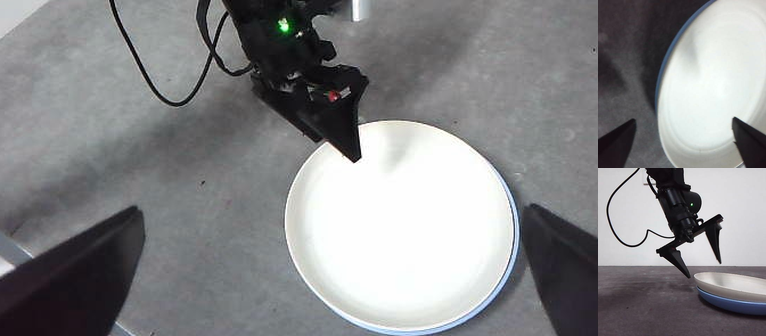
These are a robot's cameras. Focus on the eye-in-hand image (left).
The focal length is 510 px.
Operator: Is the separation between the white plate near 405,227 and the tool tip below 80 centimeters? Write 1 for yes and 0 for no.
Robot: 1
